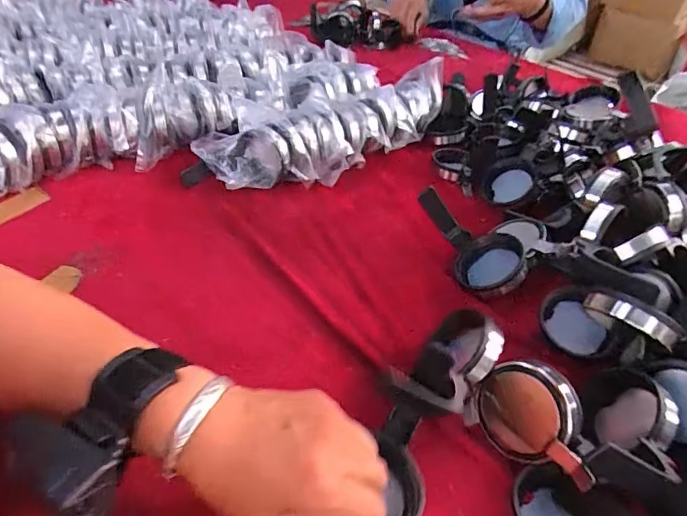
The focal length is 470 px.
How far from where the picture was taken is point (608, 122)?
63.6 cm

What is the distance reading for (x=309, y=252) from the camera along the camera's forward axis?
49.9cm

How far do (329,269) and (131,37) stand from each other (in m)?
0.636

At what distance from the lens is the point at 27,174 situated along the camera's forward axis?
1.752 feet

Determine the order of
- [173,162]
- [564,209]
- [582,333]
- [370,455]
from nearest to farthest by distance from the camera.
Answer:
[370,455] → [582,333] → [564,209] → [173,162]

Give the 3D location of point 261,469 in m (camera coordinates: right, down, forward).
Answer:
(-0.041, 0.104, 0.231)

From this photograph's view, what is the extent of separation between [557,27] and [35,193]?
1184 mm

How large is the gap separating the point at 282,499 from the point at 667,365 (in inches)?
12.38

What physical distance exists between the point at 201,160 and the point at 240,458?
17.79 inches

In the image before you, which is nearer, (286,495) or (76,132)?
(286,495)

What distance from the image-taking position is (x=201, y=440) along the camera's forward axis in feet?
0.777

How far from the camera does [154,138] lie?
60.2 cm

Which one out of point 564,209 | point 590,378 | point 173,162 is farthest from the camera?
point 173,162

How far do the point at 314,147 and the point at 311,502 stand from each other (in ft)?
1.505

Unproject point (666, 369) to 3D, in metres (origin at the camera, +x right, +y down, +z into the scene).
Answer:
(0.248, 0.085, 0.374)

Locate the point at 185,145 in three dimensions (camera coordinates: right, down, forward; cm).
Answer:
(-21.3, -15.2, 63.0)

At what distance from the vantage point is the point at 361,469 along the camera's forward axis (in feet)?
0.835

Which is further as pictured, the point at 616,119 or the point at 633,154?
the point at 616,119

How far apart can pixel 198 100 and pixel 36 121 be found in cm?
19.7

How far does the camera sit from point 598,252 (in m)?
0.448

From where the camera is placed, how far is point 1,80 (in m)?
0.615

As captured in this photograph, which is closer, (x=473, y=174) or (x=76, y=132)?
(x=76, y=132)

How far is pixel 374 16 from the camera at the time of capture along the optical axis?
110.7 cm
